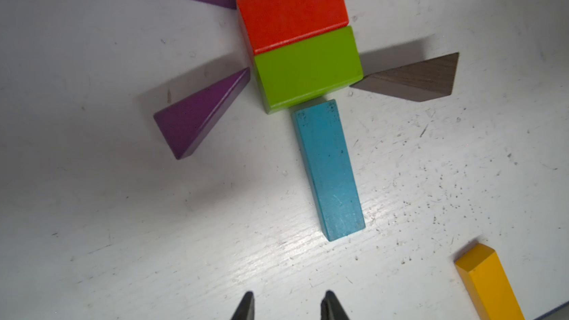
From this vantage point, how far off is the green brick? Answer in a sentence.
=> The camera is 13.4 centimetres from the green brick.
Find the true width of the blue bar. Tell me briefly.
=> The blue bar: about 3.1 centimetres.
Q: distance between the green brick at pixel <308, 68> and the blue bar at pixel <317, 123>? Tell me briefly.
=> Roughly 3.4 centimetres.
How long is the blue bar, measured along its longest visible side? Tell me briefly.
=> Best guess, 8.9 centimetres.
